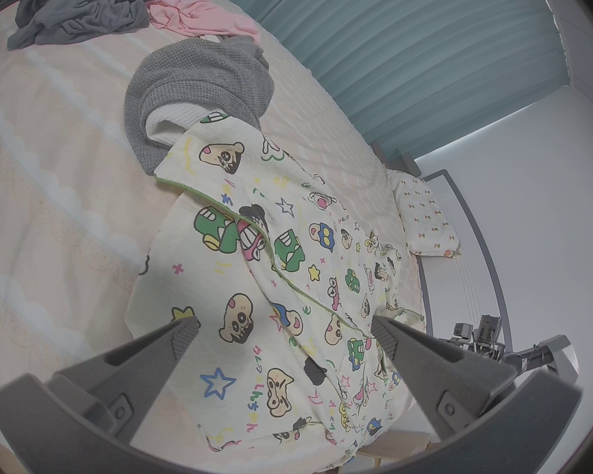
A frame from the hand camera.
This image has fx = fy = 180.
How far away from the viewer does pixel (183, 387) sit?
9.8 cm
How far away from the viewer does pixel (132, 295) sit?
9.7 cm
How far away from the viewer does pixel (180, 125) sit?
12.3 cm
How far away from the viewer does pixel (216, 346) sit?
12.6 cm
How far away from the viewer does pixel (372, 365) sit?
30.6 cm
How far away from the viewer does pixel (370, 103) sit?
117.4 cm
